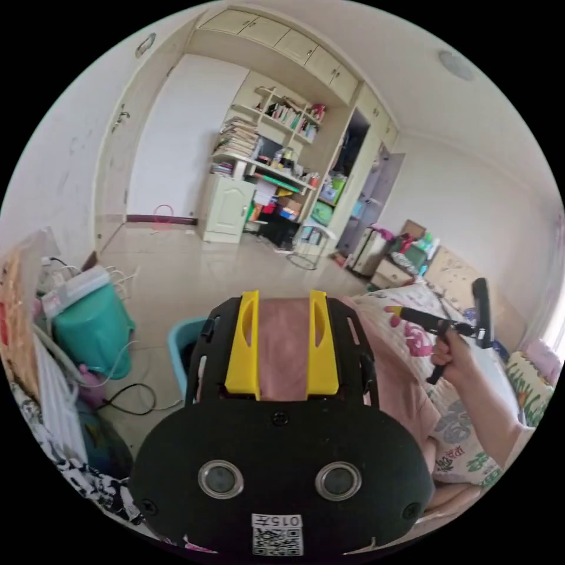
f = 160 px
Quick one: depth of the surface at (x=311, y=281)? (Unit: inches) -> The surface at (x=311, y=281) sits about 84.2 in away.
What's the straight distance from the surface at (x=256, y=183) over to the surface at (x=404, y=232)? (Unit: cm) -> 285.0 cm
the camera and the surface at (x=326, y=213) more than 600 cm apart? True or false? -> false
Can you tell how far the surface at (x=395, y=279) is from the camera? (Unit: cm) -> Its depth is about 231.1 cm.
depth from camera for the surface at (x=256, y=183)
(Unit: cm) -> Roughly 211.3 cm from the viewpoint.
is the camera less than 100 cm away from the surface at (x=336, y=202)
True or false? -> false
